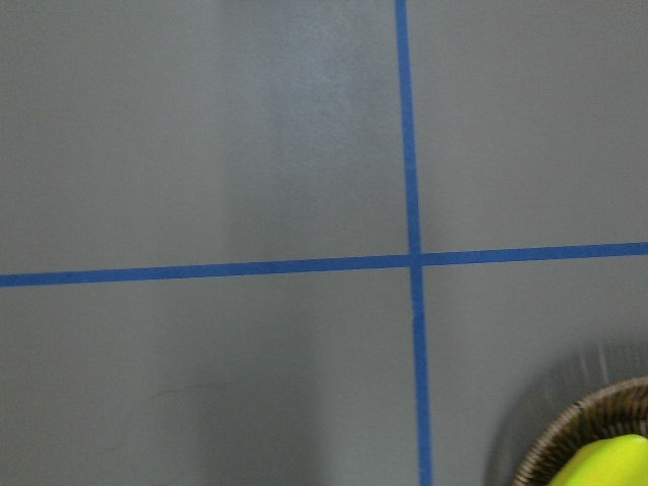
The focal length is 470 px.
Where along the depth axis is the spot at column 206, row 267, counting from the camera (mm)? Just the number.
383
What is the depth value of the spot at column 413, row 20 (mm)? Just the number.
413
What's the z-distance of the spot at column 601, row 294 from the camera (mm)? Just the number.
369
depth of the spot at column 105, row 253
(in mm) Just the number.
387
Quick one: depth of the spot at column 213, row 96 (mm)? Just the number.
407
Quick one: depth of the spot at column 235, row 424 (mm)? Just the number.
361
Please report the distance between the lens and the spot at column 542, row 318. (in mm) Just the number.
367
